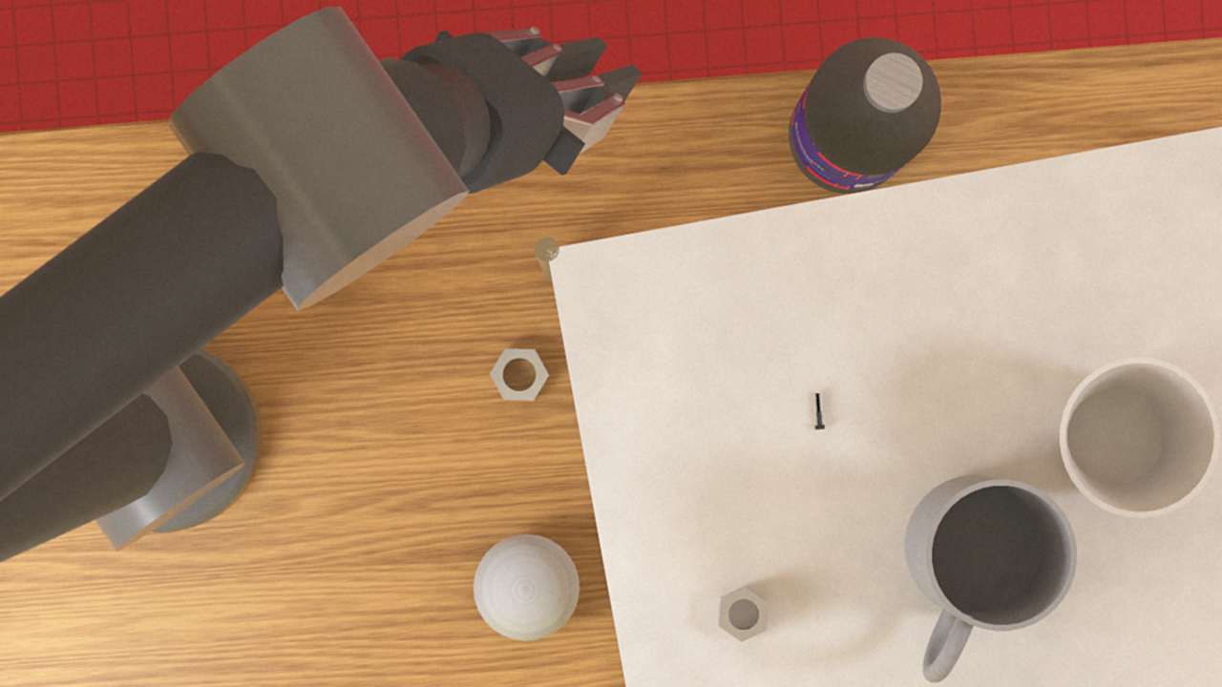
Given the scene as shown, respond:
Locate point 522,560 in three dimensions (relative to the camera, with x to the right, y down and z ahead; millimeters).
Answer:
(-54, 132, 1816)

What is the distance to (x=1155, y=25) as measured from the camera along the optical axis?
2.653 meters

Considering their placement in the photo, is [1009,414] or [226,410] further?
[226,410]

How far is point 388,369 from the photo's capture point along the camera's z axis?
1.879 metres

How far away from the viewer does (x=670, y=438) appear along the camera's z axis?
160.9 cm

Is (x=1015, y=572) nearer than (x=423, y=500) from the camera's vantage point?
Yes

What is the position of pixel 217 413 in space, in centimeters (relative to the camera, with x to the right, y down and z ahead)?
(-24.4, 4.3, 184.3)

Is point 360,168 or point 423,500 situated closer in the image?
point 360,168

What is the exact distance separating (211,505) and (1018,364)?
0.529 m

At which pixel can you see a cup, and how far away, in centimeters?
(1139, 437), 160.6 centimeters

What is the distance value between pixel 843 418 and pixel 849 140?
0.550 feet

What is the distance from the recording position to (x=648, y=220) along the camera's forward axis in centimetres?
188.1

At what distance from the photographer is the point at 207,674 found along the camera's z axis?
187.4cm

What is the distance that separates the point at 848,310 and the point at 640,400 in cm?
12.3

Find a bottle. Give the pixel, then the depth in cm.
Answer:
(864, 115), 164.5 cm

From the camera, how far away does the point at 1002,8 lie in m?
2.653

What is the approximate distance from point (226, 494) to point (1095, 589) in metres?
0.553

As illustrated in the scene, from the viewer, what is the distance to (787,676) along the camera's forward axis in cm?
160.6

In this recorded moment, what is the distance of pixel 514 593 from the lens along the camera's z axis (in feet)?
5.941
